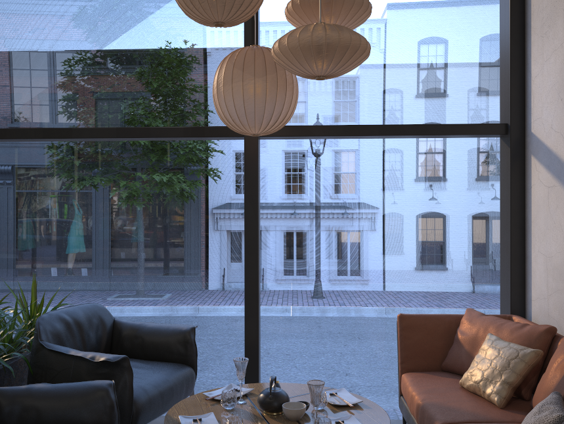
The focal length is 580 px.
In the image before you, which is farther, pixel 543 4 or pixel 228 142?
pixel 228 142

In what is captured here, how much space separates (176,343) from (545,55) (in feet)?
9.81

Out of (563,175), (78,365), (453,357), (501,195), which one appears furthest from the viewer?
(501,195)

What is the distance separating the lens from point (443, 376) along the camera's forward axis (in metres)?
3.67

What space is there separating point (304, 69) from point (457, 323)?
6.96 feet

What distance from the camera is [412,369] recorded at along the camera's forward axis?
385 centimetres

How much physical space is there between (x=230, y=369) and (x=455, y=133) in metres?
2.33

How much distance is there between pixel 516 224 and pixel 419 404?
59.2 inches

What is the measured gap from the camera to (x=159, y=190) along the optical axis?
4.27m

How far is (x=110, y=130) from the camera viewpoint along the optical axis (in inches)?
162

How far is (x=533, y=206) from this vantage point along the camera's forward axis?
3.88 metres

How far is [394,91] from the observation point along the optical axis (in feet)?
13.9

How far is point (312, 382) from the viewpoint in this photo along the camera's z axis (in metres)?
2.66

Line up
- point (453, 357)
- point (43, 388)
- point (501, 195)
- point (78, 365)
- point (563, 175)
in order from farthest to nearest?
1. point (501, 195)
2. point (453, 357)
3. point (563, 175)
4. point (78, 365)
5. point (43, 388)

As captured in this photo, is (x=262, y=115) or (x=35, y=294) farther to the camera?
(x=35, y=294)

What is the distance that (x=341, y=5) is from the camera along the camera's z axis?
2.96m

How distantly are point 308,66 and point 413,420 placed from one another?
213 centimetres

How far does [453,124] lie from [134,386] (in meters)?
2.70

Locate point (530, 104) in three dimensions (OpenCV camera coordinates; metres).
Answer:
(1.65, -0.71, 3.94)

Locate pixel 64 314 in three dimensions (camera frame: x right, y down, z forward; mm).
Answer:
(-1360, 641, 3596)

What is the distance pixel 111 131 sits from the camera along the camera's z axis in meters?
4.12

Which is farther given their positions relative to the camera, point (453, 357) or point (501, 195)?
point (501, 195)

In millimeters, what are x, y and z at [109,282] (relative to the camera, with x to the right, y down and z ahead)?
(-1274, 525, 4267)
